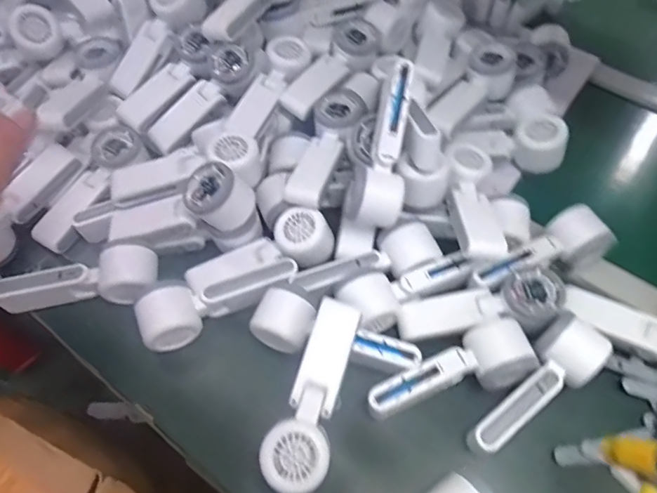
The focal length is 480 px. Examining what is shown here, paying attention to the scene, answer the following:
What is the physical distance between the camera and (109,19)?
1.983ft

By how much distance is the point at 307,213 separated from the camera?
1.692ft

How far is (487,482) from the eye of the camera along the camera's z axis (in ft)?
1.445

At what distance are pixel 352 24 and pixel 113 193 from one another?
1.189 ft

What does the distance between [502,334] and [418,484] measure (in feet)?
0.527

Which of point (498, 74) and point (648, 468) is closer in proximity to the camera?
point (648, 468)

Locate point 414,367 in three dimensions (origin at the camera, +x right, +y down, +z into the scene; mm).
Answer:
(82, 115, 455)

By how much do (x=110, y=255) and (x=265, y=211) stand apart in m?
0.169

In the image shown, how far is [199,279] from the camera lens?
50.6 cm

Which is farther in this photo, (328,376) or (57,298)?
(57,298)

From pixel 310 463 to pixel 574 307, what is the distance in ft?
1.024

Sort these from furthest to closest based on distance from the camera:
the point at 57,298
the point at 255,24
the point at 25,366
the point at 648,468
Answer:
the point at 25,366, the point at 255,24, the point at 57,298, the point at 648,468

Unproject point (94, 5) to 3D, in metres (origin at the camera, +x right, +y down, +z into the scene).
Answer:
(-0.325, -0.335, 0.666)

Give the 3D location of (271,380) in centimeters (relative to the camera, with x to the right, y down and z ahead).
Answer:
(-5.8, 13.6, 48.9)

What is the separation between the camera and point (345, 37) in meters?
0.616

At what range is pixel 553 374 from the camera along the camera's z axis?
17.53 inches

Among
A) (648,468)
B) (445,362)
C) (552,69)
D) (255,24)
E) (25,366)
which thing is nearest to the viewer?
(648,468)

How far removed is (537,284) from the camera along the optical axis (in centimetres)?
48.7

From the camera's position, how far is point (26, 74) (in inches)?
23.60

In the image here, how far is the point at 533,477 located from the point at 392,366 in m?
0.161

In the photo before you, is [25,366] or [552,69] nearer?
[552,69]

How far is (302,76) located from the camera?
1.947ft

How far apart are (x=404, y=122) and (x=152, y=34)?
1.103ft
